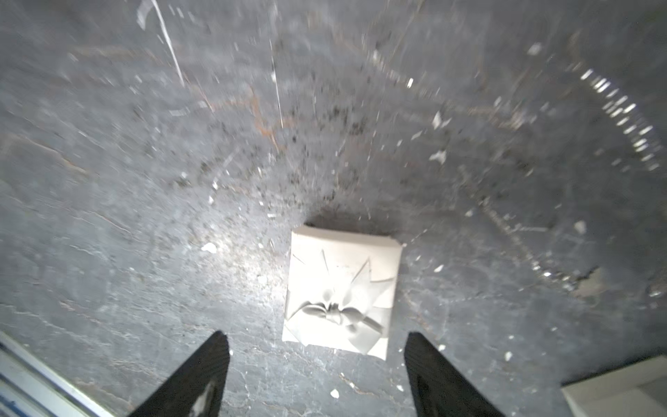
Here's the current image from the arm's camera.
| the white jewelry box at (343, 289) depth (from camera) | 0.148 m |
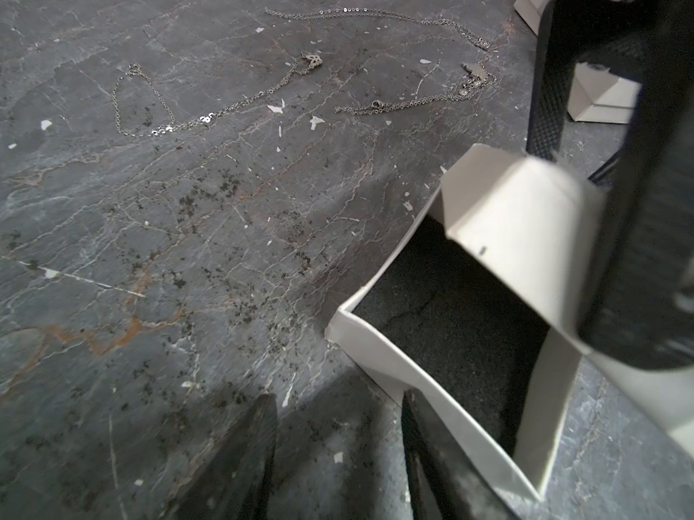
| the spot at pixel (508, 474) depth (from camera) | 0.096 m |
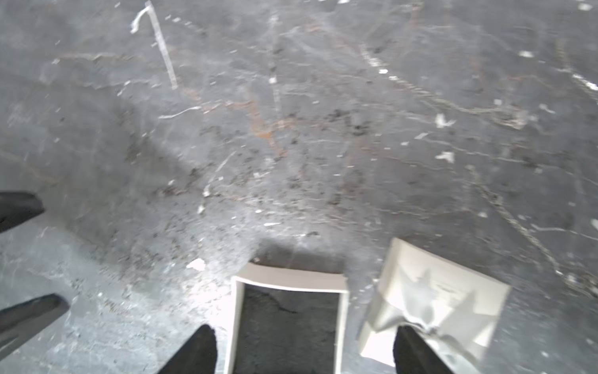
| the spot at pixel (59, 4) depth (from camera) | 0.218 m |
